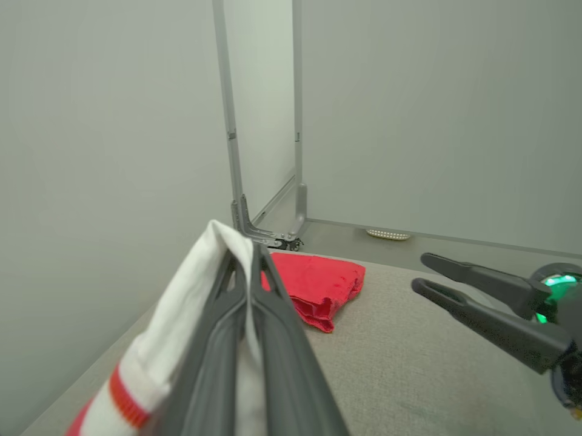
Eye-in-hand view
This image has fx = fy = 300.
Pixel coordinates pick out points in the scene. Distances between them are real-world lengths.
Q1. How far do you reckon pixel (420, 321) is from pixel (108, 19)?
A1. about 58.8 cm

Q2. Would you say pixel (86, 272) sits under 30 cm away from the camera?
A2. no

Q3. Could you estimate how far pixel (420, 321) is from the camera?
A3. about 41.5 cm

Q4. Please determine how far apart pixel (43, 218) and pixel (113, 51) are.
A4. about 24.8 cm

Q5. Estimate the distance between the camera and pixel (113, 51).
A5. about 39.2 cm

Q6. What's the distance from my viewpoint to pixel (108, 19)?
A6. about 38.1 cm

